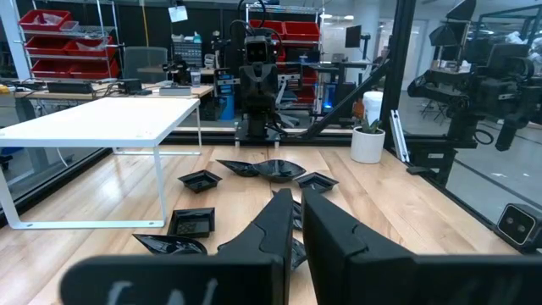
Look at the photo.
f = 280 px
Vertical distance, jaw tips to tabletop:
19 centimeters
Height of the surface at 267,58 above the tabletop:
23 centimeters
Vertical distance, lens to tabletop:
24 centimeters
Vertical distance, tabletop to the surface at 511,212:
4 centimeters
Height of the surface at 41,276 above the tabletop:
0 centimeters
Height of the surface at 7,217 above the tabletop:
2 centimeters
